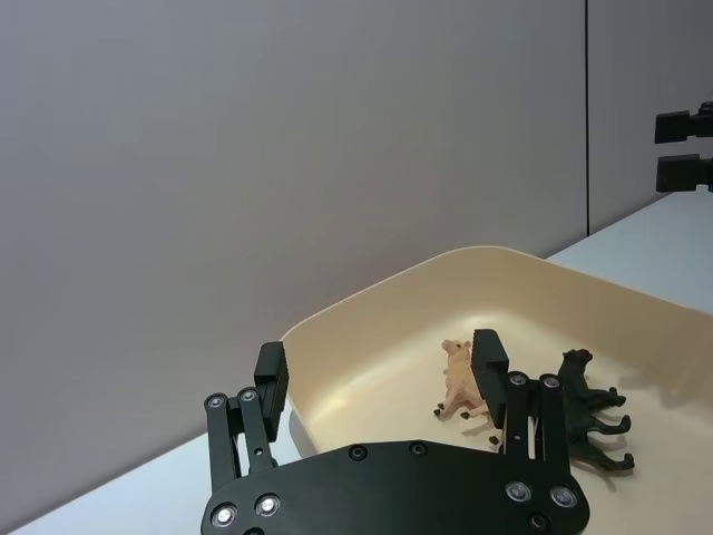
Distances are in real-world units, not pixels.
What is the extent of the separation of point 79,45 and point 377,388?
1.064 ft

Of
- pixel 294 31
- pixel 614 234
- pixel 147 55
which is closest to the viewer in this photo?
pixel 147 55

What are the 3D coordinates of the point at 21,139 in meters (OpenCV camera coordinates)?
(-0.205, -0.080, 0.266)

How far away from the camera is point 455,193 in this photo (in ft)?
1.484

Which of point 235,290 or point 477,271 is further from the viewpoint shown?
point 477,271

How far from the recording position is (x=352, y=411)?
357 millimetres

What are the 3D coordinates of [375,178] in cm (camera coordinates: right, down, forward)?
(1.9, -8.2, 40.0)

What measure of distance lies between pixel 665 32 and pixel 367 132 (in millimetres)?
457

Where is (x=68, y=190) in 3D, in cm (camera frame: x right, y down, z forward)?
(-18.9, -5.2, 28.6)

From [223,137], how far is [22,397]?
238mm

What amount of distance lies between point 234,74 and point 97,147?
0.106 m

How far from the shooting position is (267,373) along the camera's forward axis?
0.160 m

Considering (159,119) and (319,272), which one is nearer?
(159,119)

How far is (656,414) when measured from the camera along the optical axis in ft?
1.029

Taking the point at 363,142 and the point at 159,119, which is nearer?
the point at 159,119

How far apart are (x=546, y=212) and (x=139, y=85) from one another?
0.452m

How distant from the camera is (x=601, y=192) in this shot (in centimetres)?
57.6

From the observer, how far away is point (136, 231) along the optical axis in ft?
1.034

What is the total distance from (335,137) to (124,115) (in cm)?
15.9

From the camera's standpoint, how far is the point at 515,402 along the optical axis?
0.486 ft

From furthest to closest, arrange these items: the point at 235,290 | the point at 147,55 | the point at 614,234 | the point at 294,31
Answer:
the point at 614,234, the point at 235,290, the point at 294,31, the point at 147,55

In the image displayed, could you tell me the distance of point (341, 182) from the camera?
384mm

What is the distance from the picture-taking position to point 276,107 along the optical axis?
336 mm
